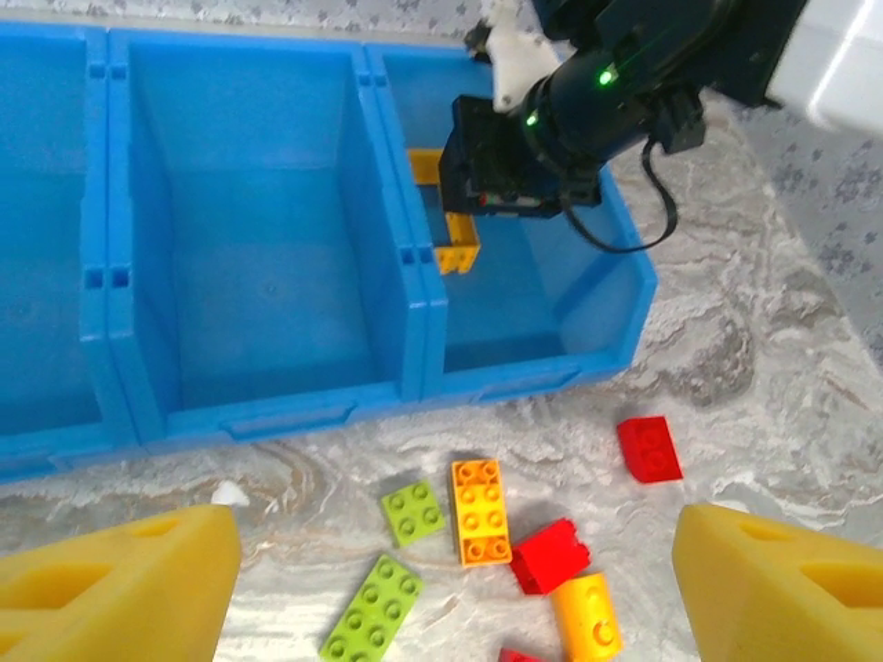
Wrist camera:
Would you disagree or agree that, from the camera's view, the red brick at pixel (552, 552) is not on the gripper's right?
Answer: Disagree.
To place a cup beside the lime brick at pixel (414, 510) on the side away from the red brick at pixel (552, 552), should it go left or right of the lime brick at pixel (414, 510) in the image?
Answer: Left.
